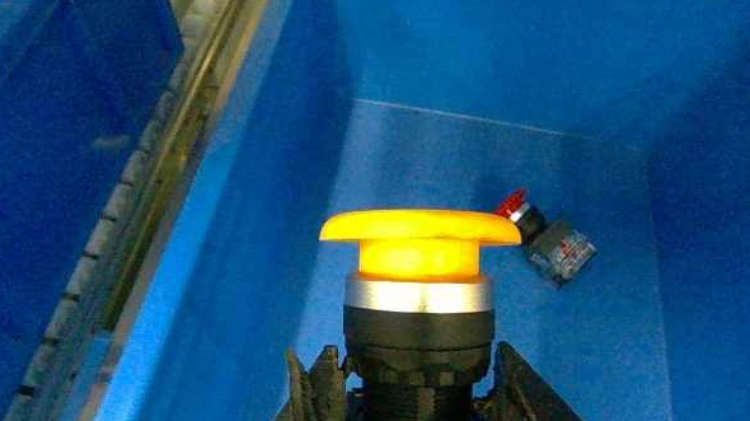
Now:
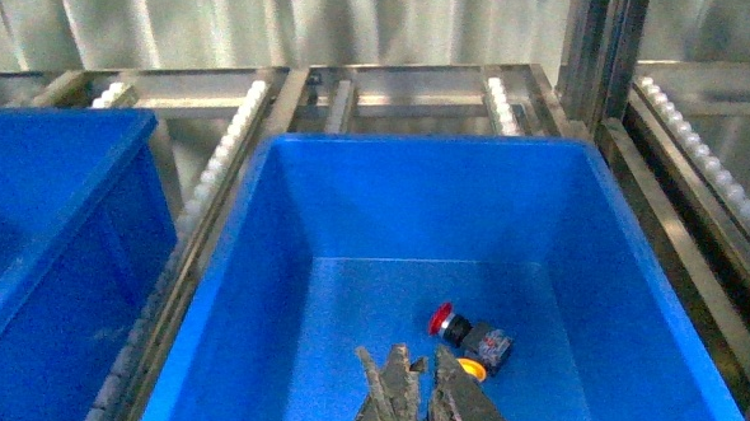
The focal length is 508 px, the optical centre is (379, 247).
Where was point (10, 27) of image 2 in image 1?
out of view
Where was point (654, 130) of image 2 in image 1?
out of view
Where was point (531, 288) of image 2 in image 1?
[623, 179]
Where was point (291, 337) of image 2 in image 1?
[320, 202]
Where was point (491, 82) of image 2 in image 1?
out of view
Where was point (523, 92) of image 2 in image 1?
out of view
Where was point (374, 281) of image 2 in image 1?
[428, 140]
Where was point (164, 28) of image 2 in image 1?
out of view
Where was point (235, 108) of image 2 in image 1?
out of view
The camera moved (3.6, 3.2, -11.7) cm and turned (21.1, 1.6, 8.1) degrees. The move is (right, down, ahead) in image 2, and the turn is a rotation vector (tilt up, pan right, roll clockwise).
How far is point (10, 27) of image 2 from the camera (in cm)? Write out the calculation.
Match in image 1: out of view, so can't triangulate
Depth: about 102.4 cm
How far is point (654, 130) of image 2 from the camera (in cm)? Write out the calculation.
Match in image 1: out of view, so can't triangulate
Depth: about 83.8 cm
